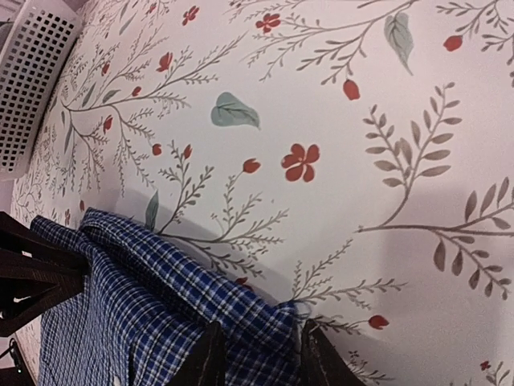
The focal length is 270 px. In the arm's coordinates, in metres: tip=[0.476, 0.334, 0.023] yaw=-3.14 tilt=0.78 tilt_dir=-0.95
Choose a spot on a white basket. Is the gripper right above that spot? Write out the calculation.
White basket: at (45, 31)
Going straight down, the gripper lands at: (266, 329)
Gap right in the image ≈ -0.305 m
Gap up in the image ≈ 0.301 m
Image right, in the arm's axes = (cos(yaw), sin(yaw)) = (cos(-3.14), sin(-3.14)) = (-1.000, -0.002)
Image up, in the arm's axes = (-sin(yaw), cos(yaw)) = (0.002, -1.000)
Move = gap right * image right + gap up * image up = -0.305 * (-1.000, -0.002) + 0.301 * (0.002, -1.000) = (0.306, -0.300) m
New position = tip + move = (0.476, 0.334) + (0.306, -0.300) = (0.782, 0.034) m
Length of the move = sqrt(0.306^2 + (-0.300)^2) = 0.429 m
Lined up (within 0.02 m)? 0.429 >= 0.02, so no
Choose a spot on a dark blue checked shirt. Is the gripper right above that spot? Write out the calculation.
Dark blue checked shirt: at (127, 331)
Going straight down, the gripper lands at: (266, 329)
Gap right in the image ≈ -0.059 m
Gap up in the image ≈ -0.008 m
Image right, in the arm's axes = (cos(yaw), sin(yaw)) = (cos(-3.14), sin(-3.14)) = (-1.000, -0.002)
Image up, in the arm's axes = (-sin(yaw), cos(yaw)) = (0.002, -1.000)
Move = gap right * image right + gap up * image up = -0.059 * (-1.000, -0.002) + (-0.008) * (0.002, -1.000) = (0.059, 0.008) m
New position = tip + move = (0.476, 0.334) + (0.059, 0.008) = (0.535, 0.342) m
Length of the move = sqrt(0.059^2 + 0.008^2) = 0.060 m
Lined up (within 0.02 m)? 0.060 >= 0.02, so no
